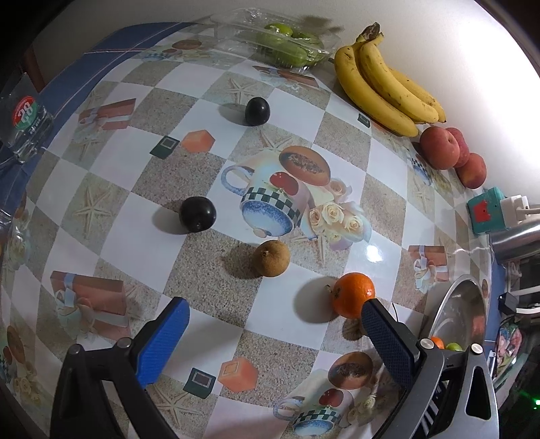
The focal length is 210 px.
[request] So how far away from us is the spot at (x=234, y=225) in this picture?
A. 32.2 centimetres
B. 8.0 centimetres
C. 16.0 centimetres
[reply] C
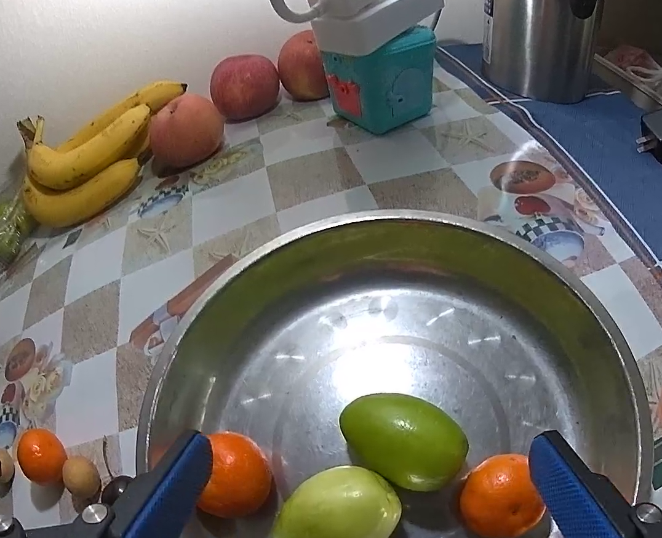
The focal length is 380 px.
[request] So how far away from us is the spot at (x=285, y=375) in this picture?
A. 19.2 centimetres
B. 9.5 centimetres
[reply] A
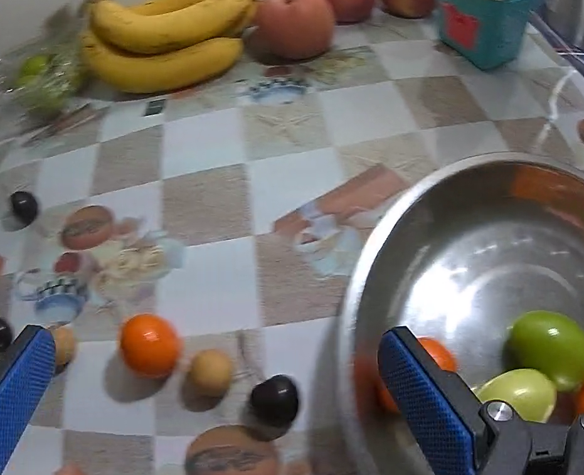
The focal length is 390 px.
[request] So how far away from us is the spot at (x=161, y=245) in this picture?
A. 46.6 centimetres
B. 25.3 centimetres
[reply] B
